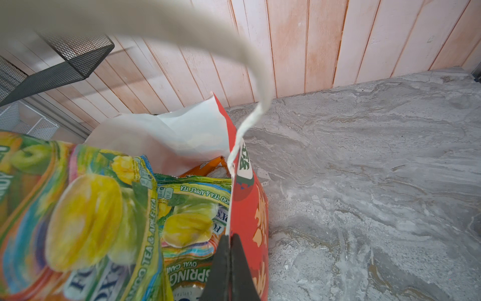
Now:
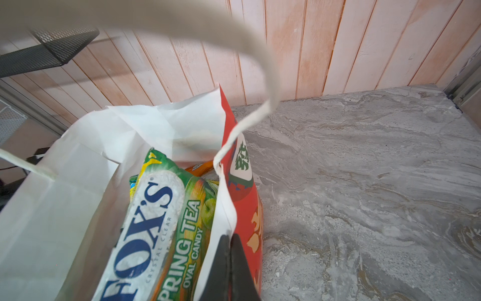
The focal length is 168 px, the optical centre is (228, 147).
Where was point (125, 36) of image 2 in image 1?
[137, 46]
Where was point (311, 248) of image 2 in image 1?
[320, 242]
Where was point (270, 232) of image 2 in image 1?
[278, 226]
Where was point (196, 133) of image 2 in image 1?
[199, 135]
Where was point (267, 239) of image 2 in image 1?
[276, 233]
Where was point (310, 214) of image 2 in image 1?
[319, 208]
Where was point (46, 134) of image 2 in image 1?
[75, 140]
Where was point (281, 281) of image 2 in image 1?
[290, 273]
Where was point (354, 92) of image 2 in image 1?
[367, 82]
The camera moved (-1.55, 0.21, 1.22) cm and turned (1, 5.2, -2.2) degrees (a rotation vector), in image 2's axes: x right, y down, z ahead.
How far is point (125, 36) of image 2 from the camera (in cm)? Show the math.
Same point in image 1: (137, 46)
Lens distortion: small, but non-square pixels can throw off triangulation
Depth by eye ≈ 38.3 cm
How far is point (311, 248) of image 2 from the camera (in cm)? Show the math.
Same point in image 1: (320, 242)
Lens distortion: small, but non-square pixels can throw off triangulation
Depth by eye ≈ 27.5 cm
